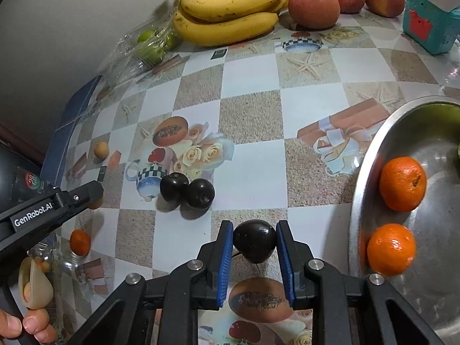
grip width for the dark plum at pixel (254, 241) - 27 millimetres
est. distance the steel bowl at pixel (370, 178) to the dark plum at pixel (254, 241) - 85 millimetres
